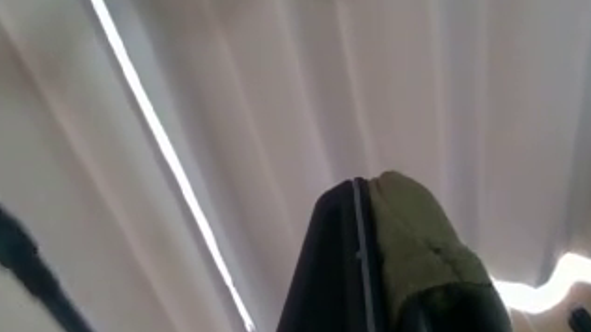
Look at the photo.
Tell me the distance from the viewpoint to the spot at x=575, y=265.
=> 117.2 cm, roughly.
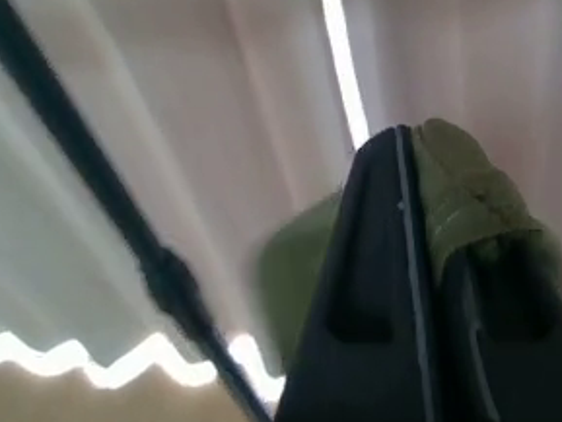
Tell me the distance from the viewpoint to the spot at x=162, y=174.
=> 80.0 cm, roughly.
